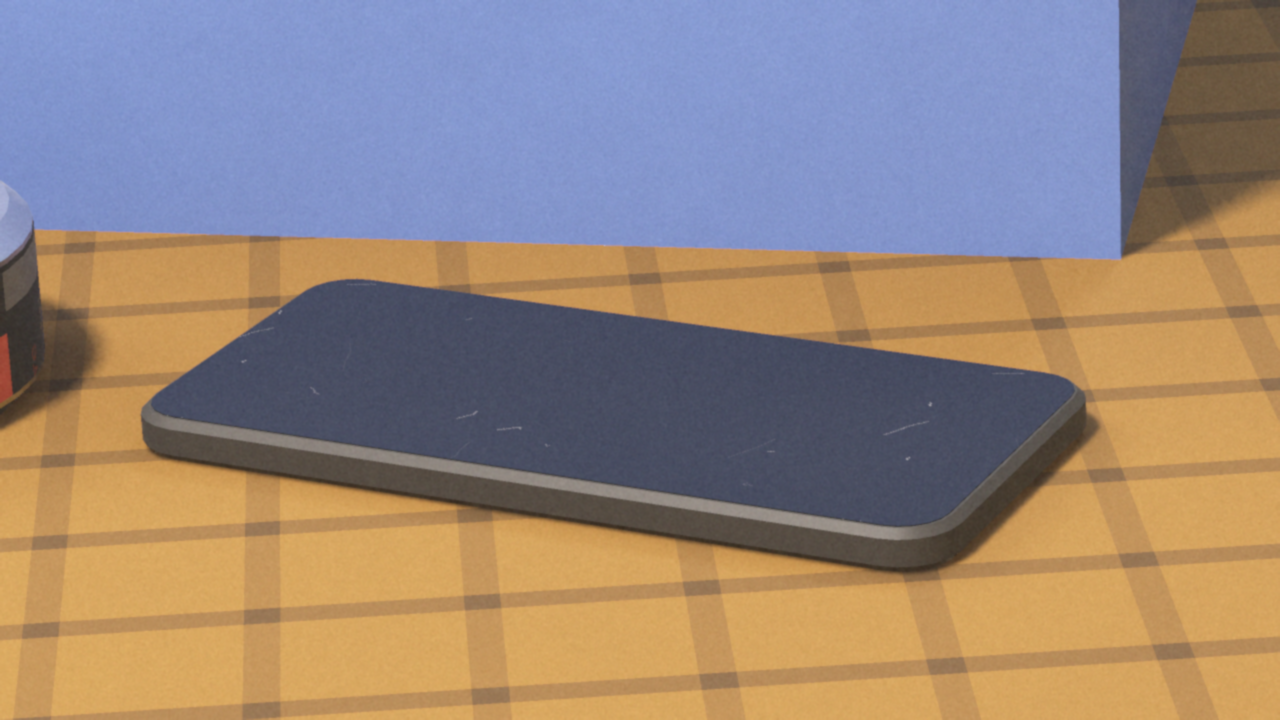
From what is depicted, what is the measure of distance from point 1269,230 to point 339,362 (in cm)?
19.2

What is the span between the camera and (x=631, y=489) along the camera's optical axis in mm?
897

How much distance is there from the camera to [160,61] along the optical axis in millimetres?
1036

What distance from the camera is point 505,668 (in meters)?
0.851

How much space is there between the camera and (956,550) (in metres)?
0.882

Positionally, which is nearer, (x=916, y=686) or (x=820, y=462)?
(x=916, y=686)

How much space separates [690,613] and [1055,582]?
6.1 centimetres

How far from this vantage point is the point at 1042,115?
39.58 inches

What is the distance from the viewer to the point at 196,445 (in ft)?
3.063

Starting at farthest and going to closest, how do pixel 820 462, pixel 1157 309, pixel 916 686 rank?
1. pixel 1157 309
2. pixel 820 462
3. pixel 916 686

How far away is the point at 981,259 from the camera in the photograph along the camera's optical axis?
3.334ft

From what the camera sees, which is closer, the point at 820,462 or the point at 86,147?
the point at 820,462

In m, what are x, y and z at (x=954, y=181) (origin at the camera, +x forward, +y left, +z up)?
(1.014, -0.061, 0.034)

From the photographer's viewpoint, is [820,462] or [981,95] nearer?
[820,462]

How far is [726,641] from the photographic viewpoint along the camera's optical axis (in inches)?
33.75

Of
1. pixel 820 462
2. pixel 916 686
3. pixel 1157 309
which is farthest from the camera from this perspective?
pixel 1157 309

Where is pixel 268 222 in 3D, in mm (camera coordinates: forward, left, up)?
(1044, 74, 27)

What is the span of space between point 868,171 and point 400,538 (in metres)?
0.158

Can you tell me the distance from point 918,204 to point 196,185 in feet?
0.475

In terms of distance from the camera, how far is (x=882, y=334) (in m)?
0.982

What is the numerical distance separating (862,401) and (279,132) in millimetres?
163

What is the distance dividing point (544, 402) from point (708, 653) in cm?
9.6

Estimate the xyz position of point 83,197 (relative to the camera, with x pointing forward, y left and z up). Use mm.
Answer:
(1050, 111, 33)
